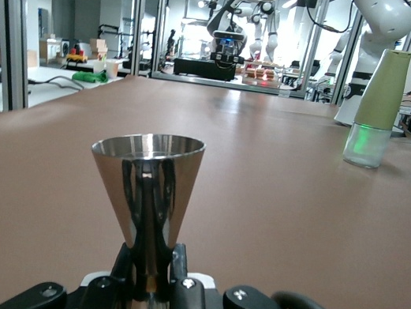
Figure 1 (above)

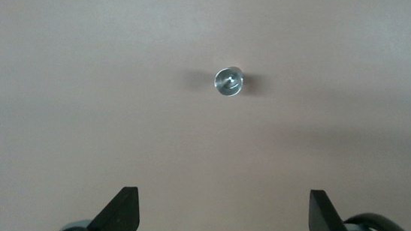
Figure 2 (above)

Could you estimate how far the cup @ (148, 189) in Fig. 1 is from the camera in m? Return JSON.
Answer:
{"answer_m": 0.110}
